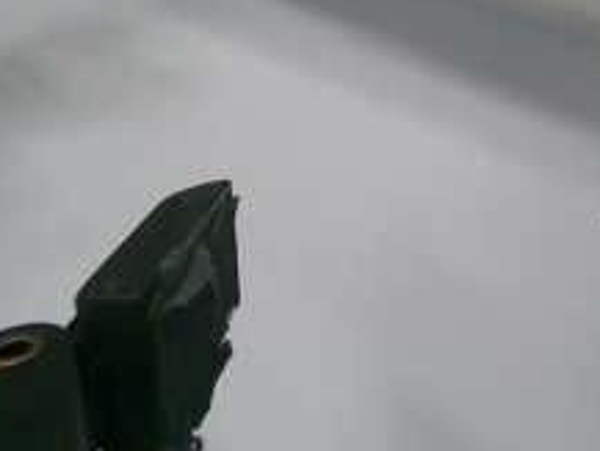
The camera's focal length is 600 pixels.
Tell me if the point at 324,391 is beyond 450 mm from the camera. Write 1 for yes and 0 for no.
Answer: 0
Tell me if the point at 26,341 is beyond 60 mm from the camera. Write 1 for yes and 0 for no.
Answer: 1
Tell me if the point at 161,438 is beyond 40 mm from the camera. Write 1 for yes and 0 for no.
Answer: 1
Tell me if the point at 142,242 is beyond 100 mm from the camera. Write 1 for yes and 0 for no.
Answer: 0
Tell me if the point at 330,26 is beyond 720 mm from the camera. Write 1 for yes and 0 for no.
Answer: 0
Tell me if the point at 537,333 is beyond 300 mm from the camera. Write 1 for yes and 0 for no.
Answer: 0
